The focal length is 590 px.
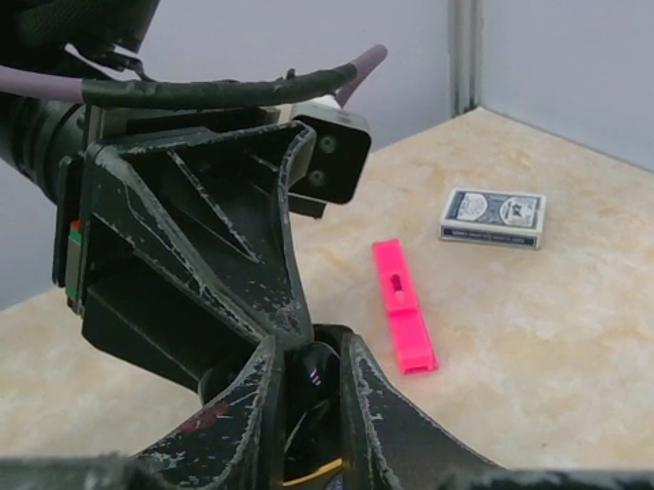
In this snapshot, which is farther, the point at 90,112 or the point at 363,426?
the point at 90,112

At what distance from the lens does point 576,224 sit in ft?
1.783

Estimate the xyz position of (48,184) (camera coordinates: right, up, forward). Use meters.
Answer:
(-0.109, 0.023, 0.233)

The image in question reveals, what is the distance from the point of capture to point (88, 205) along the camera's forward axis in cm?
18.3

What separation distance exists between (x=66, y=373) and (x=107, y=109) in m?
0.351

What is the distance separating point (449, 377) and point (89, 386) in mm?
273

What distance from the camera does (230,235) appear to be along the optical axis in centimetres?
18.2

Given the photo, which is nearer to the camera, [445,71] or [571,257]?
[571,257]

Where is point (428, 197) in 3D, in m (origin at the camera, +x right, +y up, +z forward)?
(0.104, 0.049, 0.614)

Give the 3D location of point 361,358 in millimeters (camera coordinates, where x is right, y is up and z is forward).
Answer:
(7, -24, 125)

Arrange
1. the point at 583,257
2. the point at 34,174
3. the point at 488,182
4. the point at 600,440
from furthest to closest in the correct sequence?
the point at 488,182, the point at 583,257, the point at 600,440, the point at 34,174

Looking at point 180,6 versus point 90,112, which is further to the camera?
point 180,6

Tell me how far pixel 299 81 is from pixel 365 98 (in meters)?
0.557

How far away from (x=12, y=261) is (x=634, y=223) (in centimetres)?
60.0

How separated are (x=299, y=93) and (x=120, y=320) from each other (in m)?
0.095

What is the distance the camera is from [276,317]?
0.526ft

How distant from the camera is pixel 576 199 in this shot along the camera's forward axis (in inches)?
22.72

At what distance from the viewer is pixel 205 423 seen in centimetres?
9.1

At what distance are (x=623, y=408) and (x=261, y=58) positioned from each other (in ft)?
1.593

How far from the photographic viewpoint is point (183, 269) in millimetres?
165

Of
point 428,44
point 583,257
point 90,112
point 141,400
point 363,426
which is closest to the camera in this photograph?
point 363,426

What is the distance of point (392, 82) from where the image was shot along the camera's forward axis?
755mm

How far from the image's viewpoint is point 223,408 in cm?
9.6
